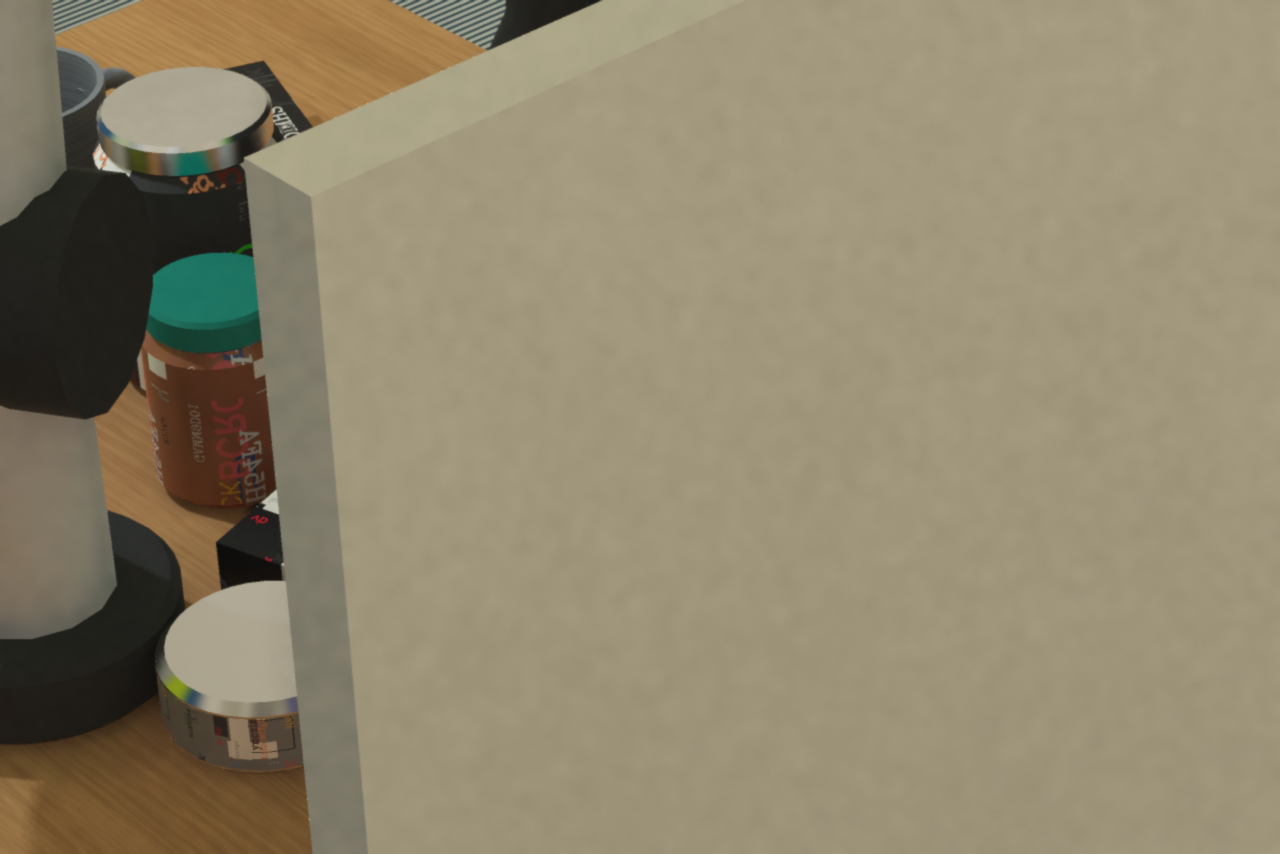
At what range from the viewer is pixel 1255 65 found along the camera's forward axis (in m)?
0.82

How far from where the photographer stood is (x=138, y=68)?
1793 mm

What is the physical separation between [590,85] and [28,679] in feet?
2.33

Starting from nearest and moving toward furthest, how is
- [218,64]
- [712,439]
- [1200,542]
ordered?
[712,439]
[1200,542]
[218,64]

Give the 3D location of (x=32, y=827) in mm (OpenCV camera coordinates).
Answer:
(-229, 151, 1292)

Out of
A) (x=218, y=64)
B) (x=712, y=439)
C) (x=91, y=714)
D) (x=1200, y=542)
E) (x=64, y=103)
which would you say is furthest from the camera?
(x=218, y=64)

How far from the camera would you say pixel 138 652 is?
52.46 inches

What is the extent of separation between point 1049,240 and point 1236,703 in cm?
20.7

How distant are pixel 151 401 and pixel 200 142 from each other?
11.3cm

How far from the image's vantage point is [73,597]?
4.367 ft

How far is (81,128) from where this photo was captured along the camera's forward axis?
153.4cm

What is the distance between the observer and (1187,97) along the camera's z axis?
0.80 meters

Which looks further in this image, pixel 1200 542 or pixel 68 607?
pixel 68 607

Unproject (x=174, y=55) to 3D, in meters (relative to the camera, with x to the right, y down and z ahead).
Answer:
(-0.245, -0.196, 1.805)

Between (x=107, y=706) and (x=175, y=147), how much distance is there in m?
0.26

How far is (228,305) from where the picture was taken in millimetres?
1418

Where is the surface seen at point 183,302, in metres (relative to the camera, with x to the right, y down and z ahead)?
(-0.189, -0.052, 1.421)

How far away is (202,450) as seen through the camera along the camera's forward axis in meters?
1.44

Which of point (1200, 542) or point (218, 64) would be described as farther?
point (218, 64)

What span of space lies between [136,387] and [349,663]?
0.88 m

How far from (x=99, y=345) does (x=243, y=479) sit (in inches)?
7.42

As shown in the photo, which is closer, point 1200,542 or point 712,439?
point 712,439

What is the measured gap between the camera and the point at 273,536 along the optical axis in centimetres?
139.1
